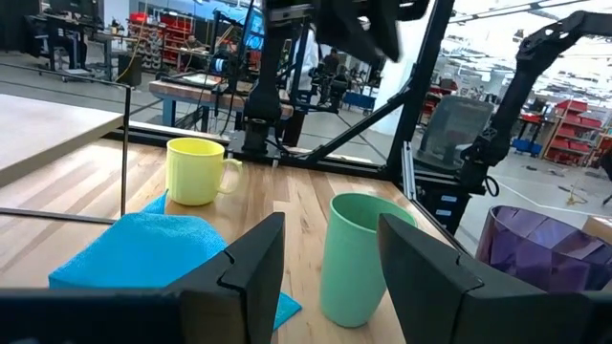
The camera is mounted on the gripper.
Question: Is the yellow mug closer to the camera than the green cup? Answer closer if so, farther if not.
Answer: farther

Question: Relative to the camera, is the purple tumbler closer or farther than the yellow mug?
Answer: closer

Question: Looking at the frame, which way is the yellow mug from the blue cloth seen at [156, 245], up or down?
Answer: up

